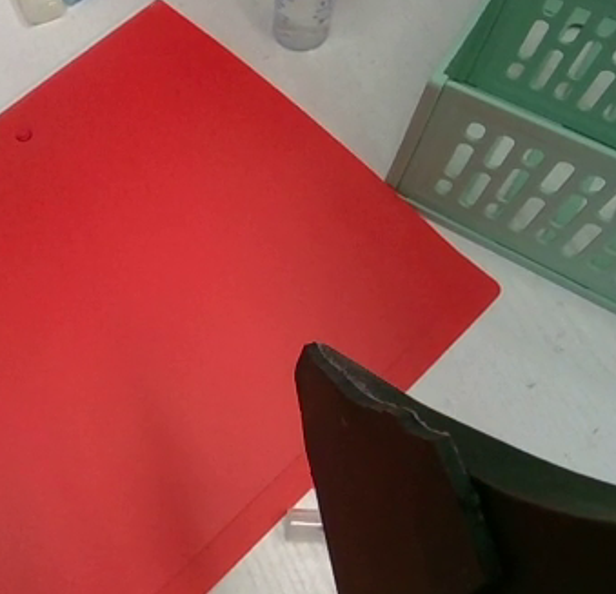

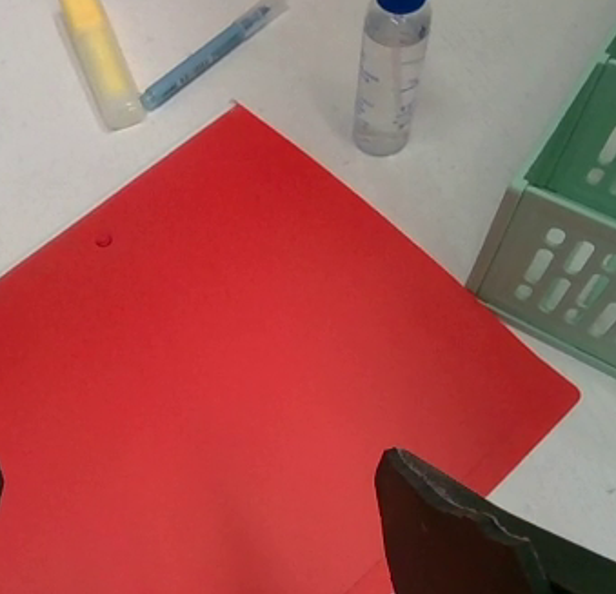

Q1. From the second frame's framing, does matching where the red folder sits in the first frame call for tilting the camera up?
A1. No.

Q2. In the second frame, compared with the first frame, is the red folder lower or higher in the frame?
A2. Lower.

